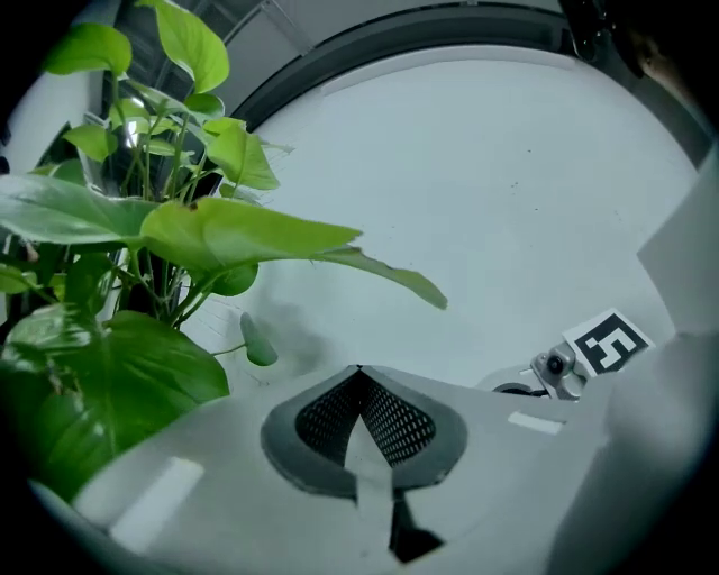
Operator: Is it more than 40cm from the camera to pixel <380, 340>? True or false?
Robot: false
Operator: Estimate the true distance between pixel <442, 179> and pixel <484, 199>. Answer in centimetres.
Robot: about 11cm
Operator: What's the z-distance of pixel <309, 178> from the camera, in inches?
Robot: about 21in
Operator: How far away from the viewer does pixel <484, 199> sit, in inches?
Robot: about 11in
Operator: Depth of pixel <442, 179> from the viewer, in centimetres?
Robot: about 32cm
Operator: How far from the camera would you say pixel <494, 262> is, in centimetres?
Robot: about 25cm
